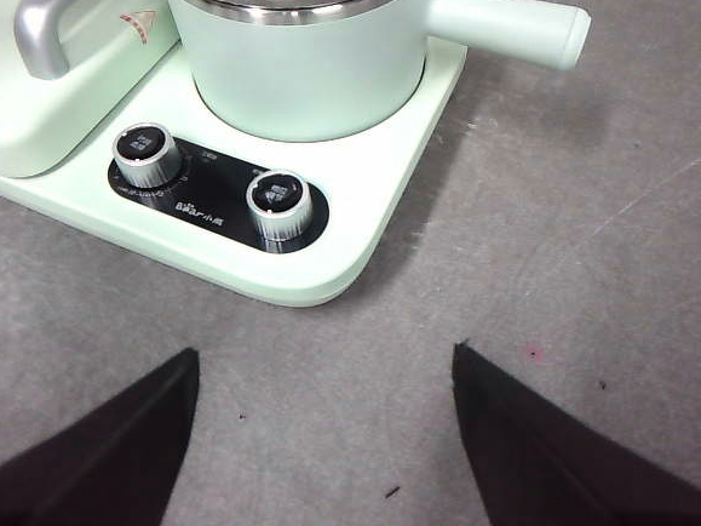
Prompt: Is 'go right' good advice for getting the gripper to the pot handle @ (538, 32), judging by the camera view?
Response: yes

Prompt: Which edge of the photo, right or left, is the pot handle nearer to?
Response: right

